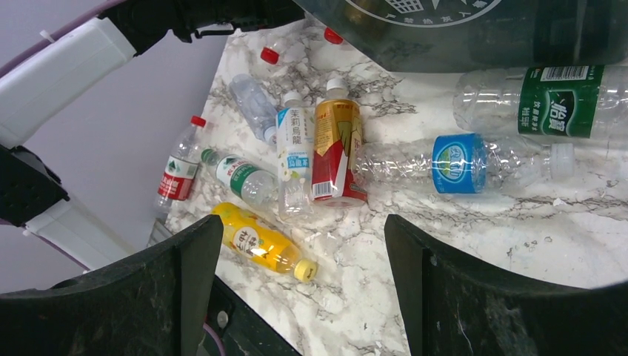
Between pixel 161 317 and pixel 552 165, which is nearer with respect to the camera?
pixel 161 317

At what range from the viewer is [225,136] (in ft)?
2.29

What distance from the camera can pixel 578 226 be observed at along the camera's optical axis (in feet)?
0.97

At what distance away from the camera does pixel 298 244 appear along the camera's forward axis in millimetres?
508

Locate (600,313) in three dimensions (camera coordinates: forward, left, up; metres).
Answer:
(0.041, -0.037, -0.017)

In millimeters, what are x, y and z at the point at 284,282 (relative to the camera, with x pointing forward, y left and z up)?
(511, 52, -164)

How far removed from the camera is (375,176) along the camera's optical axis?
385 millimetres

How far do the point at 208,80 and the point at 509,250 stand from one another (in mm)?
758

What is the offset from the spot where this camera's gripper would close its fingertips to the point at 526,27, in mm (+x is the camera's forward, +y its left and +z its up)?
(110, -179, 143)

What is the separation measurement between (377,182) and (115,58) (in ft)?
1.15

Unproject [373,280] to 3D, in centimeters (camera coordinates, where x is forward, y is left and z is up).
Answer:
(41.5, -7.4, -13.0)

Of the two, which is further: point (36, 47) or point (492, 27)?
point (36, 47)

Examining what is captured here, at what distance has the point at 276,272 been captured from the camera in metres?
0.48

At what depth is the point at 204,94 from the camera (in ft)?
2.69

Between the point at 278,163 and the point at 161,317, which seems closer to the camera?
the point at 161,317

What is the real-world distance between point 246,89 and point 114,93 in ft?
1.01

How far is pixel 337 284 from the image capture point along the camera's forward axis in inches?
17.63

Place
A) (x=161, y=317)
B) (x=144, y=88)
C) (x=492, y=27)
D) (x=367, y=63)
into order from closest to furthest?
1. (x=161, y=317)
2. (x=492, y=27)
3. (x=367, y=63)
4. (x=144, y=88)

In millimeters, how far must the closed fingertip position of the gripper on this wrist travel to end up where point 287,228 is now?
388

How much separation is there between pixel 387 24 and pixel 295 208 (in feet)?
0.83

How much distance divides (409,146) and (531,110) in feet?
0.39

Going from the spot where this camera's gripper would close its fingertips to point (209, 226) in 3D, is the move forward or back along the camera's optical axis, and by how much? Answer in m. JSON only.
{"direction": "back", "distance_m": 0.018}

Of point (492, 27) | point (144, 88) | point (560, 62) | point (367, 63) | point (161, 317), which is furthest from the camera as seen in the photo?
point (144, 88)

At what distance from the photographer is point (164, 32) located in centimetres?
40.2

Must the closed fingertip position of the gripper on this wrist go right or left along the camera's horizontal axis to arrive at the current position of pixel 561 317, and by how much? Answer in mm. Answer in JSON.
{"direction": "right", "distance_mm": 43}

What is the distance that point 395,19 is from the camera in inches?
11.46

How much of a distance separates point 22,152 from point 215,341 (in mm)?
422
